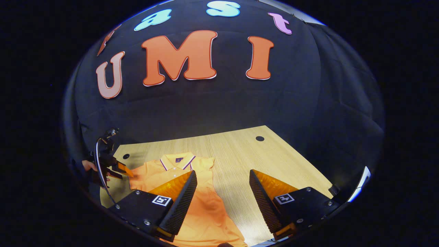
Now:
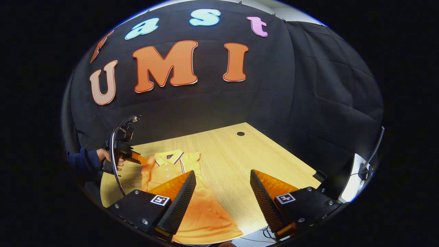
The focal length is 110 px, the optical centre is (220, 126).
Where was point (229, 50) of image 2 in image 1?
[253, 44]
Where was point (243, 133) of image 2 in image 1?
[263, 138]
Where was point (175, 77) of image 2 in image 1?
[190, 70]
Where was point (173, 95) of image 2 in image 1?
[187, 91]
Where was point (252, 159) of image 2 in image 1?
[271, 169]
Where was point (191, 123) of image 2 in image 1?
[206, 123]
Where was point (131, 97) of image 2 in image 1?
[139, 91]
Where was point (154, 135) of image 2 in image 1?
[163, 134]
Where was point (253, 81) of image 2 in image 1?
[278, 81]
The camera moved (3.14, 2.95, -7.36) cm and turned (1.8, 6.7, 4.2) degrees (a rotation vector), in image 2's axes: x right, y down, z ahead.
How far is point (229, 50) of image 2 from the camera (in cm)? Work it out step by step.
In image 1: (253, 44)
Lens distortion: too large to triangulate
Depth by eye ≈ 48.0 cm
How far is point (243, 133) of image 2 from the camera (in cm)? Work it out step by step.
In image 1: (263, 138)
Lens distortion: small
Without the rotation = (263, 138) rotated by (-1.8, -6.7, -4.2) degrees = (250, 138)
Shift in x = 250 − 243 = 7 px, too small to triangulate
Depth by eye ≈ 71.2 cm
